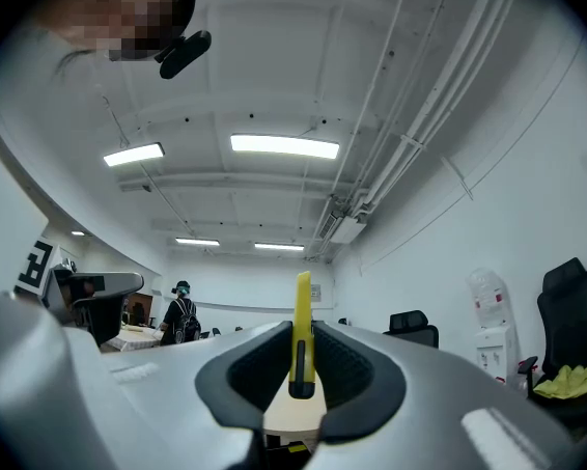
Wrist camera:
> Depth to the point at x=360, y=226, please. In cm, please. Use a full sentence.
The point at x=360, y=226 lies at roughly 307.4 centimetres from the camera.
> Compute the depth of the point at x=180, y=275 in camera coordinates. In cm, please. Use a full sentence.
The distance between the lens and the point at x=180, y=275 is 466.6 centimetres.
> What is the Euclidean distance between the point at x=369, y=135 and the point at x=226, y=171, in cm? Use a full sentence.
The real-world distance between the point at x=369, y=135 and the point at x=226, y=171 is approximately 264.8 centimetres.
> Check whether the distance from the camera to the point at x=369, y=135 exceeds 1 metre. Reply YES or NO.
YES
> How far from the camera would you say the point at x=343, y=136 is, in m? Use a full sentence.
The point at x=343, y=136 sits 2.259 metres from the camera.
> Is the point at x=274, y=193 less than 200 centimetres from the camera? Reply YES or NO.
NO
